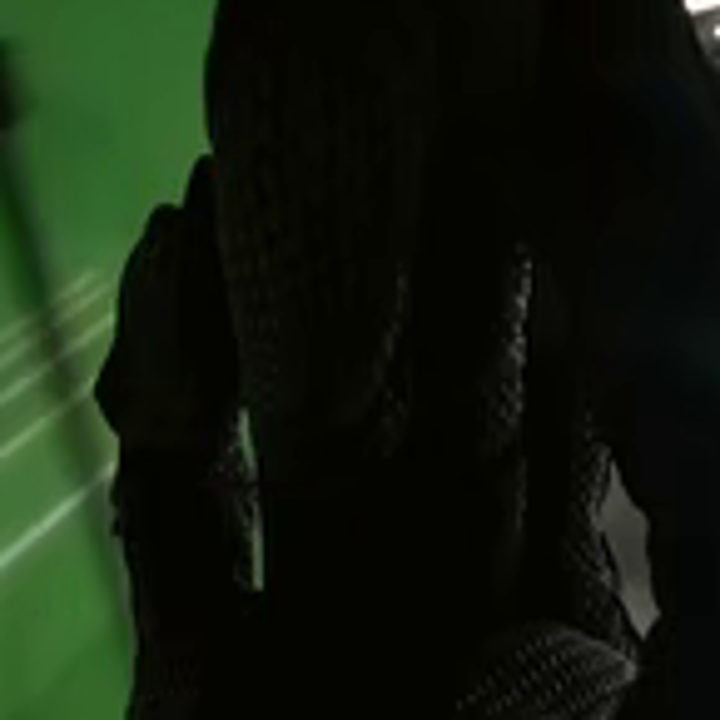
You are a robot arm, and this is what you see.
Relative to the camera, the surface at (12, 697) sits at a depth of 113.1 cm.
Relative to the camera, the surface at (206, 12) sits at a depth of 117.9 cm.
Relative to the camera, the surface at (27, 702) sits at a depth of 114.6 cm.
Relative to the camera, the surface at (37, 37) sits at a depth of 100.3 cm.
Relative to the camera, the surface at (7, 449) sits at a depth of 110.1 cm.
Relative to the camera, the surface at (22, 404) sits at a depth of 111.1 cm.
